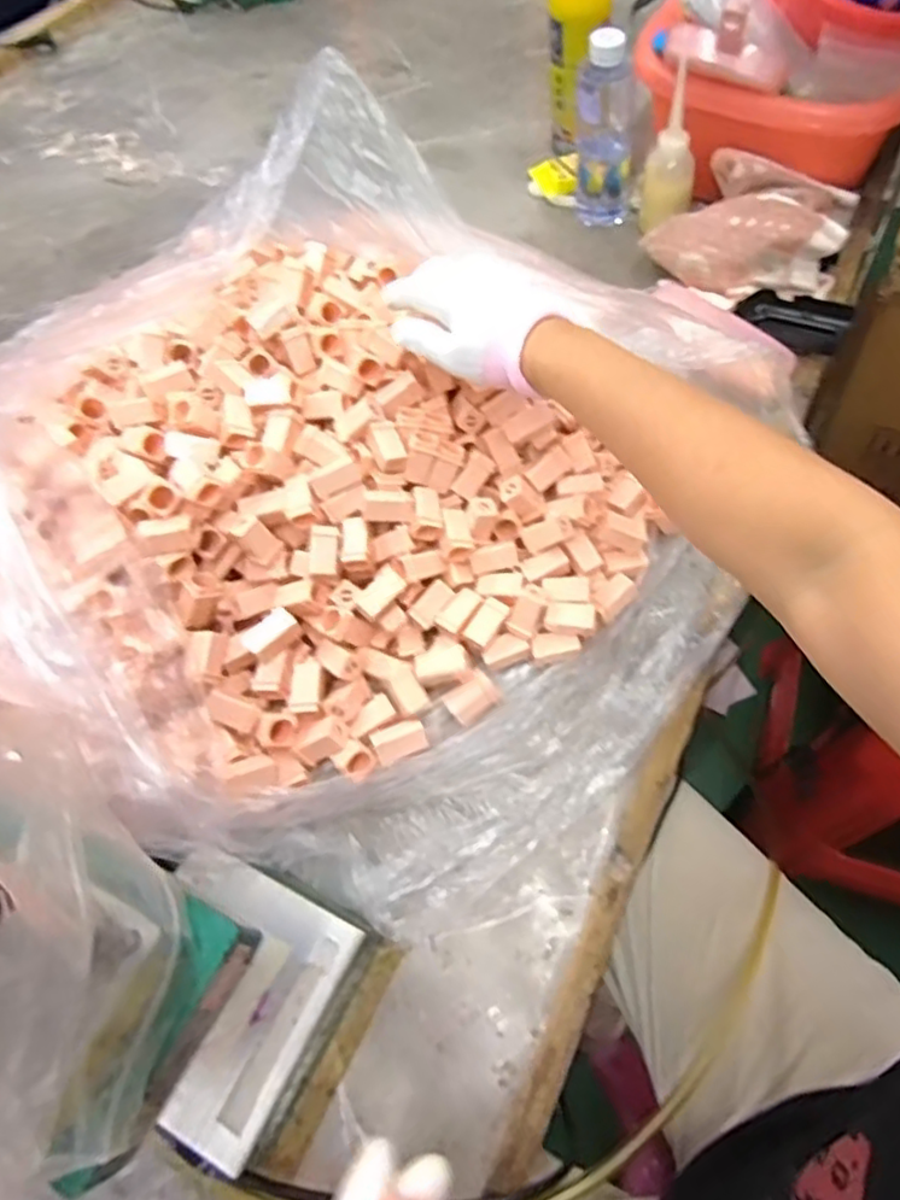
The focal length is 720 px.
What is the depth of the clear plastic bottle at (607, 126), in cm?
73.7
